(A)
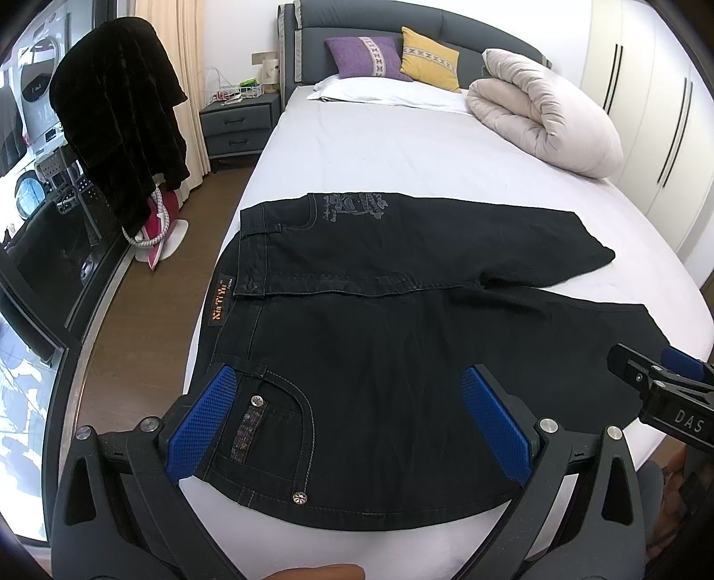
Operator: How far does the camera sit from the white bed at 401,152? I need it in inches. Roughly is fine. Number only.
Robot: 26
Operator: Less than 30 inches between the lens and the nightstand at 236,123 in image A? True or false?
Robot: False.
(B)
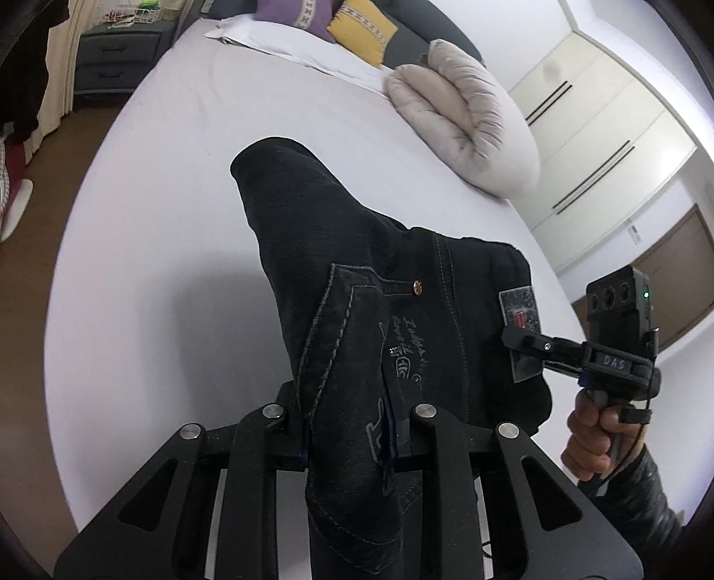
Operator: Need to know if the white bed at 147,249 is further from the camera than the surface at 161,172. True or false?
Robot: False.
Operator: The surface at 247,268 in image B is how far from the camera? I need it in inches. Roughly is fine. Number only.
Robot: 11
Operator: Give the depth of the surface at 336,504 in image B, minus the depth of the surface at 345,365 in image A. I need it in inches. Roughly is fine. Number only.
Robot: -7
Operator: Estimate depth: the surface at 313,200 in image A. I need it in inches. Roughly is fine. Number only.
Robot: 17
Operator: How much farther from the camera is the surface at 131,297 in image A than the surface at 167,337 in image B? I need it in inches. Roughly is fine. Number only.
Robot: 35
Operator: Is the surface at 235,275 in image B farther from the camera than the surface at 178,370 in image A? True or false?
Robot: False.
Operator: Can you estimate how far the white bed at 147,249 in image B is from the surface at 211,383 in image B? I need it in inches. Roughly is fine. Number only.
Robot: 6
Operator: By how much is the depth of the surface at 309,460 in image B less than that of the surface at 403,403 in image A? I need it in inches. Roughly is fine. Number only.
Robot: 6
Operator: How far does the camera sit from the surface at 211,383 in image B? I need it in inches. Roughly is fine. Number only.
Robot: 8
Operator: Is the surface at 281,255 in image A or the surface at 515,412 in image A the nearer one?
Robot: surface at 515,412 in image A
